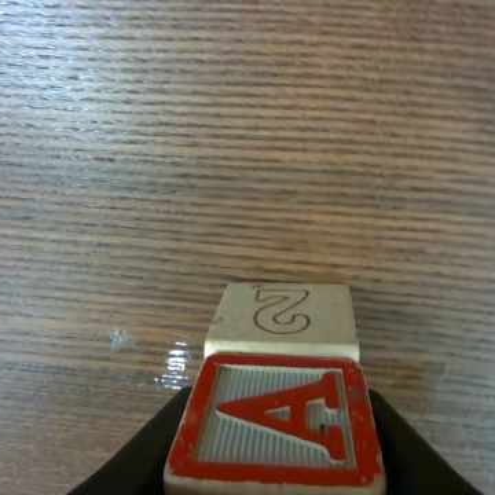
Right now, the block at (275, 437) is 1.0 inches from the gripper tips.
